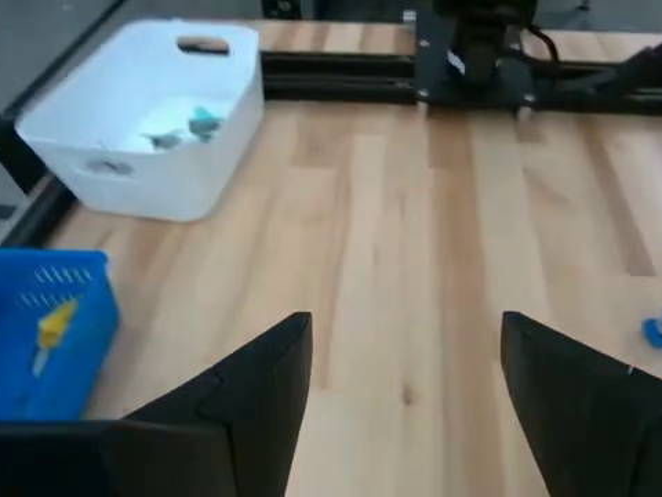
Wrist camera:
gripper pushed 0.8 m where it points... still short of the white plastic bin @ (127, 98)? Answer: nope
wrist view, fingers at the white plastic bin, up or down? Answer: up
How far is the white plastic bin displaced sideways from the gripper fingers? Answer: left by 0.250 m
